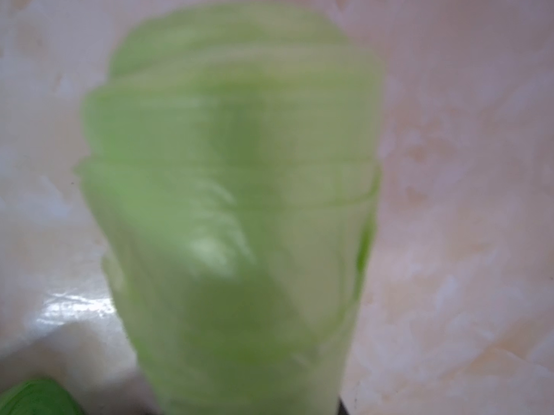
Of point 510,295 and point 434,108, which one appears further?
point 510,295

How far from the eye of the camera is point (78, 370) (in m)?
0.112

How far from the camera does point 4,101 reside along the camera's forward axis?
8.2 centimetres

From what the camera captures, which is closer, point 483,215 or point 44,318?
point 44,318

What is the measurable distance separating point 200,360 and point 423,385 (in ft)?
0.464

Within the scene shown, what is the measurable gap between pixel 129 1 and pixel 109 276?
101 millimetres

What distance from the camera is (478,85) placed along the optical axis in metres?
0.123

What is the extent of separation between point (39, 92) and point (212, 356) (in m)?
0.111

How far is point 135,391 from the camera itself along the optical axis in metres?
0.121

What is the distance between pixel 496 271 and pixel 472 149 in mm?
68

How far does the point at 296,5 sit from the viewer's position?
97 mm

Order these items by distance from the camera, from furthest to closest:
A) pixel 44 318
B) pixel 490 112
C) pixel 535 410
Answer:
pixel 535 410, pixel 490 112, pixel 44 318

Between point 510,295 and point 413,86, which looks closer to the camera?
point 413,86

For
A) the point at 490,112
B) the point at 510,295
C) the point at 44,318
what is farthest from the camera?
the point at 510,295

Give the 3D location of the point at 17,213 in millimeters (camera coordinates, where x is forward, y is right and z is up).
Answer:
(92, -105, -2)

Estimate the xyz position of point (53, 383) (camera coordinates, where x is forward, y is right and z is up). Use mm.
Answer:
(109, -105, -77)

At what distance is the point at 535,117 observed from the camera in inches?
5.26

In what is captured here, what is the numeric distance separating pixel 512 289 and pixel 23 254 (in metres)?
0.245

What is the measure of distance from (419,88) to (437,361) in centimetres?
14.4

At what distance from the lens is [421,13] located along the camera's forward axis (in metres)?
0.109

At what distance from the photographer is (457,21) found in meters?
0.113

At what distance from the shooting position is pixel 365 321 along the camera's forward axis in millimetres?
145

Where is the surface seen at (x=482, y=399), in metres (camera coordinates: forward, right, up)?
(0.182, 0.129, -0.114)
